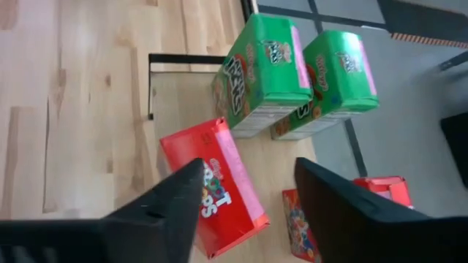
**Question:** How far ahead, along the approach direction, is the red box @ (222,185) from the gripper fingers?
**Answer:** 0.7 in

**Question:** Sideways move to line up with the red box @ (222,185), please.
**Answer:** Left by 0.6 in

